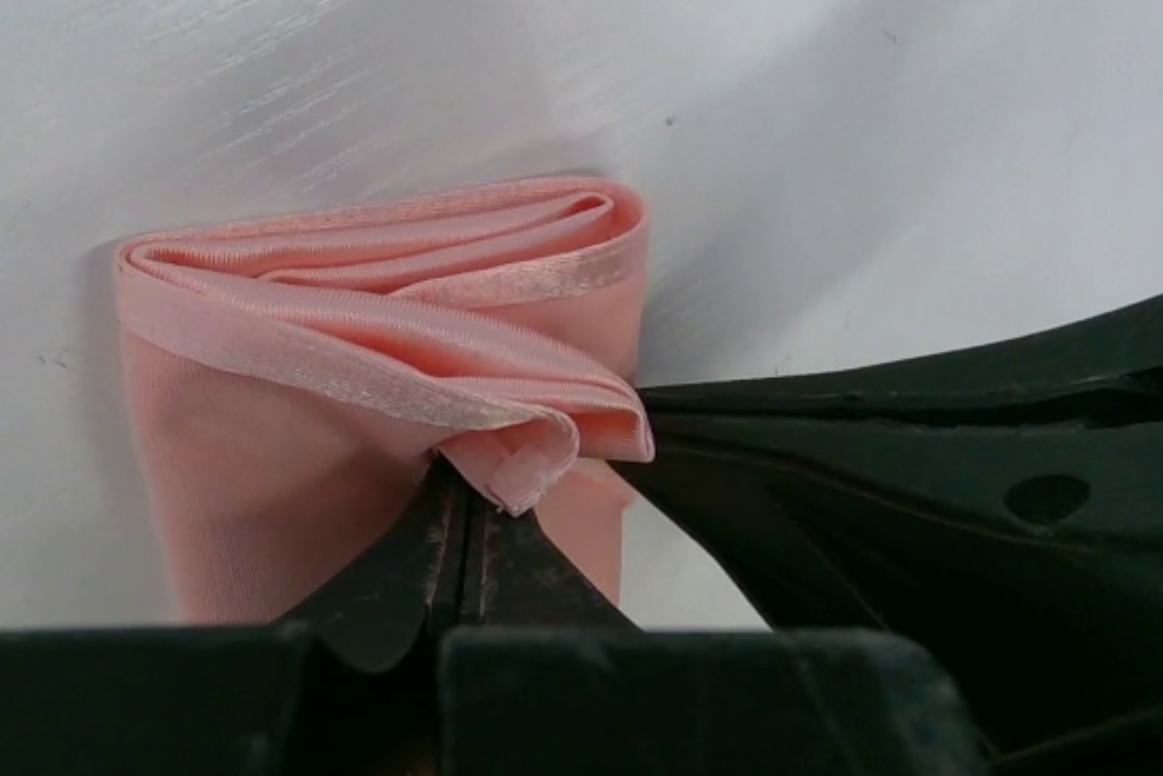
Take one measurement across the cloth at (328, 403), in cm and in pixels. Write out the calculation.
True size ≈ 7.2 cm
Opposite edges: (131, 417), (629, 384)
Apparent size = √((629 - 131)² + (417 - 384)²) = 499 px
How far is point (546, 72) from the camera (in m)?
0.134
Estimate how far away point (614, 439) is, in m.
0.122
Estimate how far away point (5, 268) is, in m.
0.104
